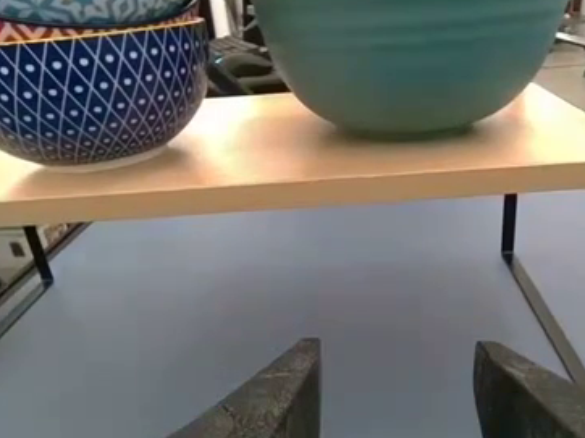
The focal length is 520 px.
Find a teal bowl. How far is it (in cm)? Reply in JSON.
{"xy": [406, 54], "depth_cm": 22.0}
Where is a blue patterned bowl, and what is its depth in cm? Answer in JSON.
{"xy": [73, 101], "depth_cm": 22.3}
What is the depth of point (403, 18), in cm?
21.1
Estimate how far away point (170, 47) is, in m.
0.234
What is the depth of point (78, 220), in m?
0.234
